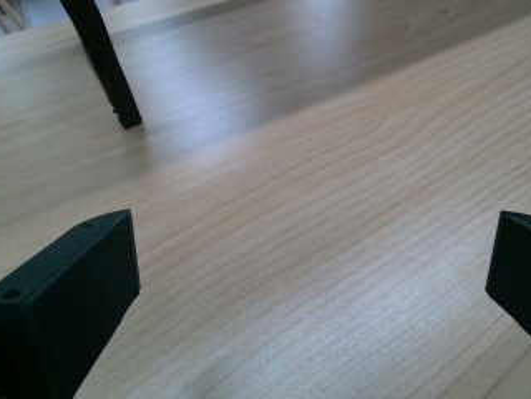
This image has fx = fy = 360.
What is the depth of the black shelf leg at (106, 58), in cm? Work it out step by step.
Physical size ≈ 1.9 cm
Edge pixels: (91, 66), (115, 55)
Apparent size = sqrt((115 - 91)^2 + (66 - 55)^2) = 26 px
Distance = focal length * physical size / apparent size = 360 * 1.9 / 26 = 26.3 cm
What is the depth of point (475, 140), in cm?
24.6
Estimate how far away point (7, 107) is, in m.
0.330
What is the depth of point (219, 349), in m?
0.162
